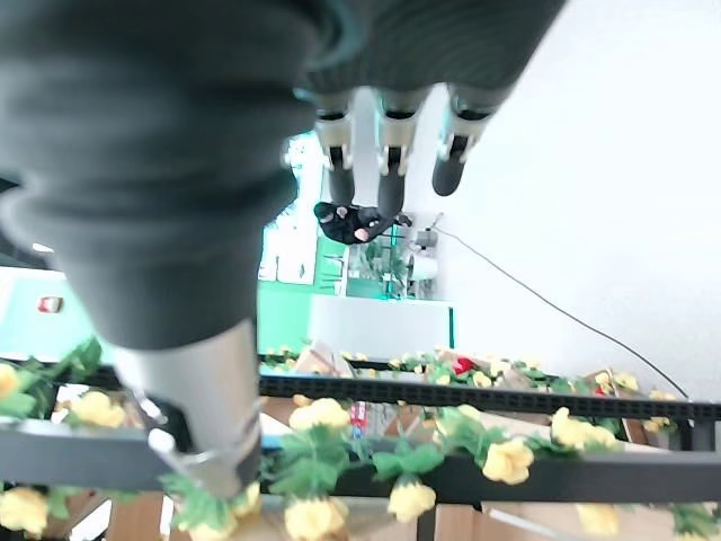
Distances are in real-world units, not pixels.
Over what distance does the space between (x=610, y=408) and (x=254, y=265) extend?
84.4 cm

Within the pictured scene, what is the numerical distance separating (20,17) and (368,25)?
0.052 meters

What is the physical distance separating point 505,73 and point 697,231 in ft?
3.973

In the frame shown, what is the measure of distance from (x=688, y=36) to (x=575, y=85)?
0.551 meters

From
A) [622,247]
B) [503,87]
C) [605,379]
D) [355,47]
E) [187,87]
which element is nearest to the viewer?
[187,87]

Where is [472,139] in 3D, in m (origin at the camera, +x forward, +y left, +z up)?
(0.149, -0.054, 0.062)

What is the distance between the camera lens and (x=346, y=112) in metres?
0.138

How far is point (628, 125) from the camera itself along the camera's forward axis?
121.3 centimetres

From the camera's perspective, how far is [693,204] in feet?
3.076

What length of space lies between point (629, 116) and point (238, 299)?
1626mm

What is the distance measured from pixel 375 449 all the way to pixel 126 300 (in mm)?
223

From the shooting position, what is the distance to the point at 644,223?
108.8 centimetres

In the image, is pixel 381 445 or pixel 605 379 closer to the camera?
pixel 381 445

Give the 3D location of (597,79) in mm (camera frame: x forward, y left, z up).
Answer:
(1410, -1004, 828)

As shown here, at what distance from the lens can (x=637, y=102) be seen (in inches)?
46.78

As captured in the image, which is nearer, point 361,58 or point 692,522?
point 361,58

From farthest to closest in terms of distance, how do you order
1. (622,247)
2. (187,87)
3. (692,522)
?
(622,247) → (692,522) → (187,87)

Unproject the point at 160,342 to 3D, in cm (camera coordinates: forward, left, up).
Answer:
(6.6, 3.4, -1.0)

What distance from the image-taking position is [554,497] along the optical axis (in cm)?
26.0

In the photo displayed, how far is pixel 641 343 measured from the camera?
1029 mm

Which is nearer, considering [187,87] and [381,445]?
[187,87]

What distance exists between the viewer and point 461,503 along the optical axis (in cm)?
24.6

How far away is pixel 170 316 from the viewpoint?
63mm
